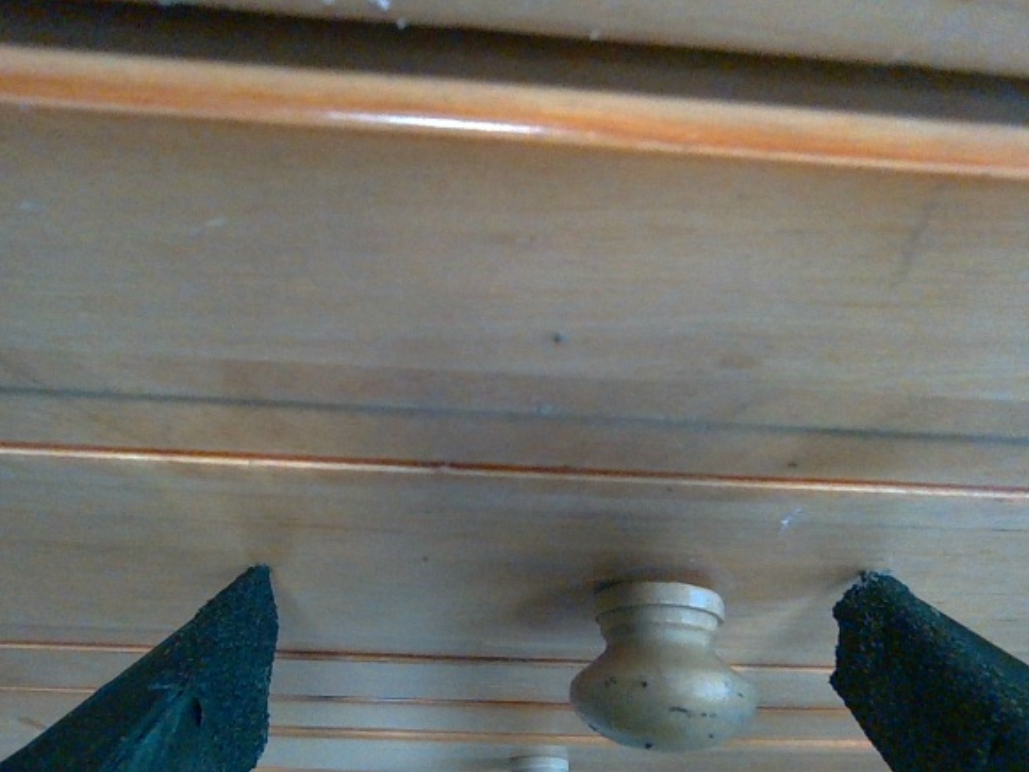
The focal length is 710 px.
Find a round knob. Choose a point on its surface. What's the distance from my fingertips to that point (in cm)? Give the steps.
Where the fingertips would meet: at (547, 589), depth ≈ 10.0 cm
Round knob: at (657, 691), depth ≈ 9.1 cm
Forward = object depth - fingertip depth = 9.1 - 10.0 = -0.9 cm
Right of the fingertips ≈ 1.3 cm
Down from the fingertips ≈ 1.1 cm
Straight-line distance = sqrt(forward^2 + right^2 + down^2) = sqrt((-0.9)^2 + 1.3^2 + 1.1^2) = 1.9 cm
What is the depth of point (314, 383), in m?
0.065
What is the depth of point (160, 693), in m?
0.071
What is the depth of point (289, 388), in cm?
6.5
